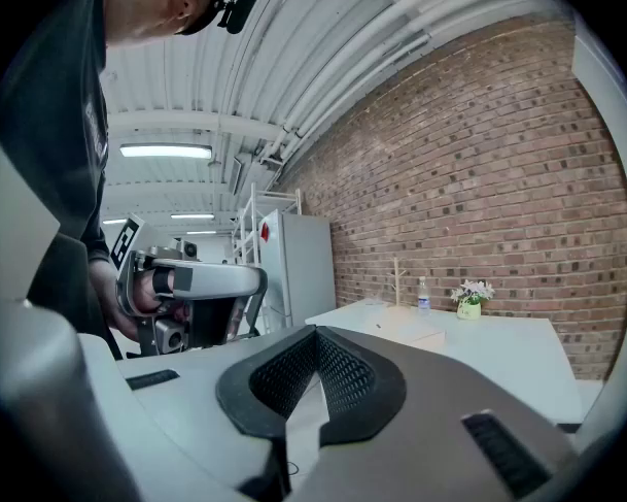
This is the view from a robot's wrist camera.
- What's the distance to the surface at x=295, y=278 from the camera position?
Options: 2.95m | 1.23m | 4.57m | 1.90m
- 1.23m
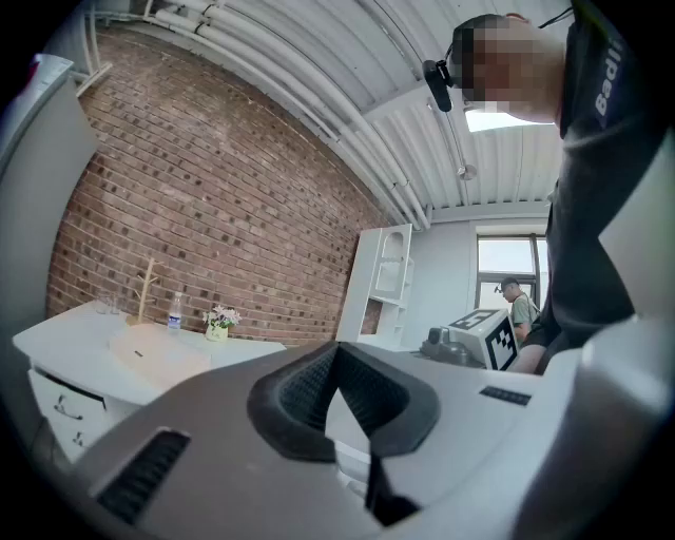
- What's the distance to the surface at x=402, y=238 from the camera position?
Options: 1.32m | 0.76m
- 1.32m
